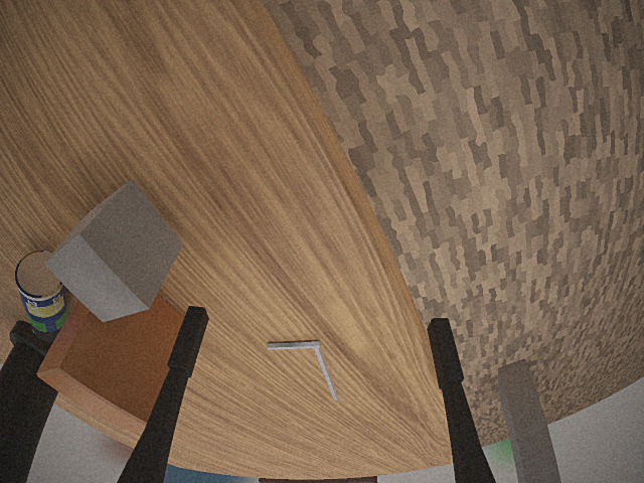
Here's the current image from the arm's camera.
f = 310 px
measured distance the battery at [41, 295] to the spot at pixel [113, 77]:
12 cm.
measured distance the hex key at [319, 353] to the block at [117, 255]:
12 cm.
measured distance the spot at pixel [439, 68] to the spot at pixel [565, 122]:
46 cm.
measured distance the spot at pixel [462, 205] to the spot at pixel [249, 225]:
94 cm.
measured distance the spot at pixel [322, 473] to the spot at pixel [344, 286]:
53 cm.
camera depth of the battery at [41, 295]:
12 cm.
